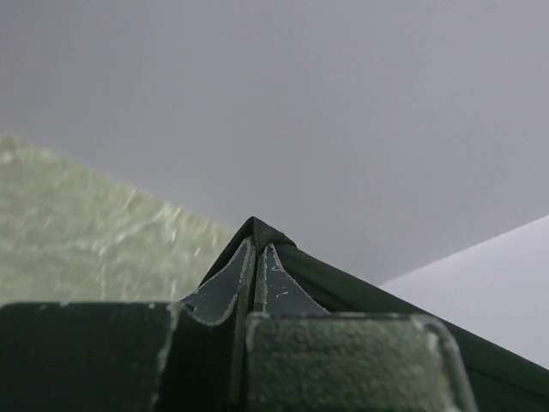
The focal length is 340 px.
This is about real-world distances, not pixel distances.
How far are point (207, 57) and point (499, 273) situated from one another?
833mm

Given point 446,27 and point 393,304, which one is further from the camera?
point 446,27

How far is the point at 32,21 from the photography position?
17.35 inches

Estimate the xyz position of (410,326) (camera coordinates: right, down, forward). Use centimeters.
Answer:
(1.3, 1.1, 3.2)

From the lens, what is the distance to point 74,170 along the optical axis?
619mm

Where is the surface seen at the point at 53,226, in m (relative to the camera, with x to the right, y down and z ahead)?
(-0.362, 0.030, 0.549)

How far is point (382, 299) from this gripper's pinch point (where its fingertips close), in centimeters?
11.3

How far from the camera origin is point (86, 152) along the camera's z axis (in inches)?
24.31

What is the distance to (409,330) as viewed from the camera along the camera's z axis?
3.2 cm

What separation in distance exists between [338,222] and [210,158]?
34.9 cm

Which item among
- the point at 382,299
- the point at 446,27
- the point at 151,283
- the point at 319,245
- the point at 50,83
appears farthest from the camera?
the point at 319,245

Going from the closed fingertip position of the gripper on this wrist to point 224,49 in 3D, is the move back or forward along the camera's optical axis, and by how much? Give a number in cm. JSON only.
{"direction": "forward", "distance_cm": 32.3}

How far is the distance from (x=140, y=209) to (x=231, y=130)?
0.827ft

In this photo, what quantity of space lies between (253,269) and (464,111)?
58.5 cm

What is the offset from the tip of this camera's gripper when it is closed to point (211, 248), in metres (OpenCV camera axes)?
(-0.131, 0.071, 0.594)

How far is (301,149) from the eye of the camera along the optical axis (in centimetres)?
62.4

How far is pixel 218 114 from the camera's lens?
0.559 meters

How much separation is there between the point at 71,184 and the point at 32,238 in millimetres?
124

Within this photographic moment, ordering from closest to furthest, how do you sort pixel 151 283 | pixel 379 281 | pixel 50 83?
1. pixel 50 83
2. pixel 151 283
3. pixel 379 281

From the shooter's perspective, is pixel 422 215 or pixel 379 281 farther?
pixel 379 281

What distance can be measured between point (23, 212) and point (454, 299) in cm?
97.7

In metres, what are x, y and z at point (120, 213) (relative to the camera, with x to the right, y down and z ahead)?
(-0.291, 0.010, 0.638)

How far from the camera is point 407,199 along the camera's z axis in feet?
2.437

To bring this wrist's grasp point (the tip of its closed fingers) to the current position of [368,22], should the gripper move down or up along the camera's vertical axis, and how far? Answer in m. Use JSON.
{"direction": "up", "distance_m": 0.263}

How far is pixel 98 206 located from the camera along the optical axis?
24.25 inches

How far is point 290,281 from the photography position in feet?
0.316

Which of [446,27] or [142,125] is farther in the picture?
[142,125]
